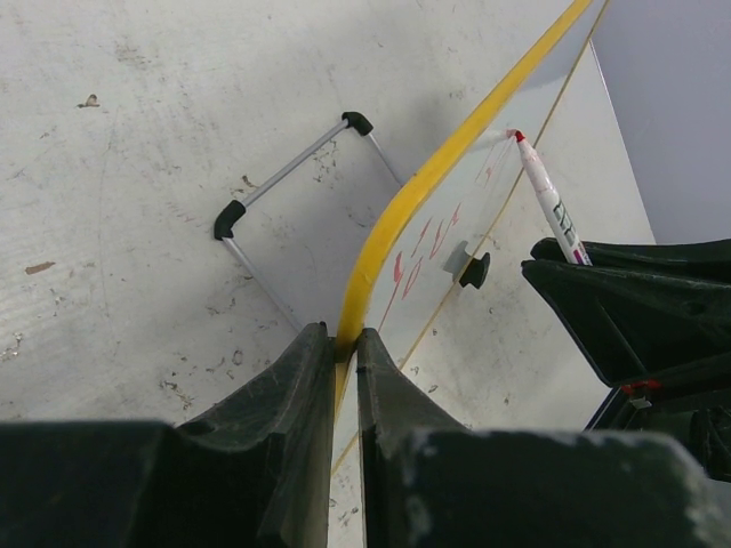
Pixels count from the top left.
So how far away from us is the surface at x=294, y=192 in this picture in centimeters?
Roughly 33.7 centimeters

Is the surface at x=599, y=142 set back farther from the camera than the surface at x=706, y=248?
Yes

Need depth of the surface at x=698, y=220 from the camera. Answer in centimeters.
Roughly 74.2 centimeters

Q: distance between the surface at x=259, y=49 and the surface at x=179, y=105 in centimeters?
Roughly 7.8 centimeters

